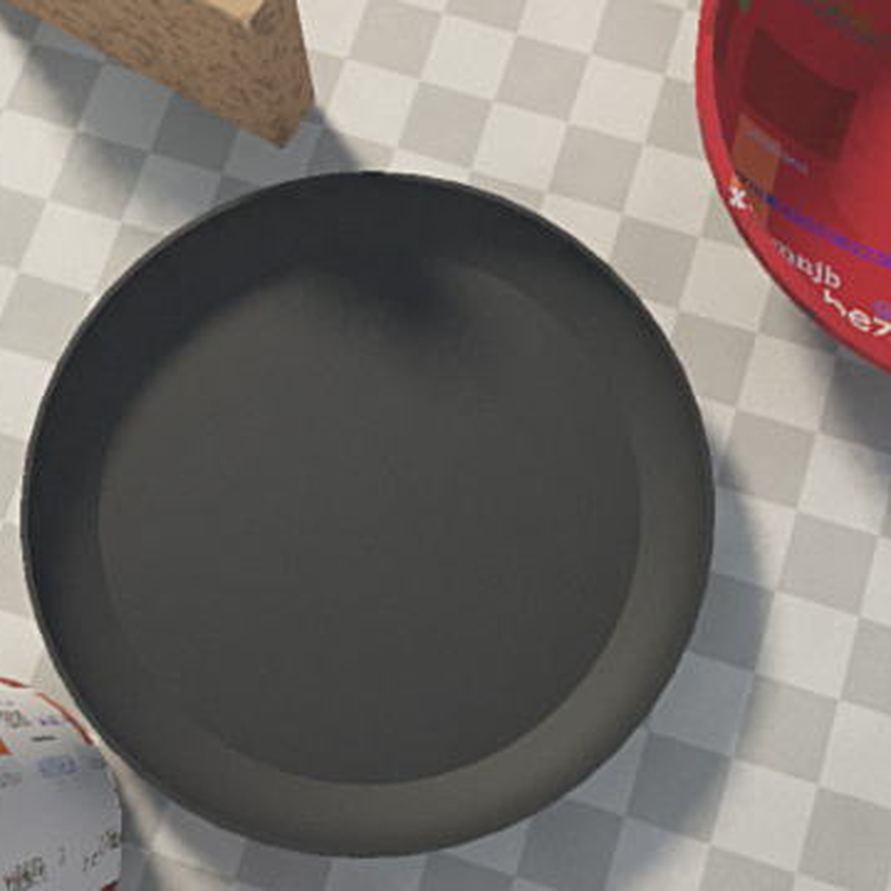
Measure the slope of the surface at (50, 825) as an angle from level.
About 90 degrees
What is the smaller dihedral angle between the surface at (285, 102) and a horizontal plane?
About 90 degrees
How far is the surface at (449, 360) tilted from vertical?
About 90 degrees
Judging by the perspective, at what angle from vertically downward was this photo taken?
About 12 degrees
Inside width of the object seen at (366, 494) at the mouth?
About 6 inches
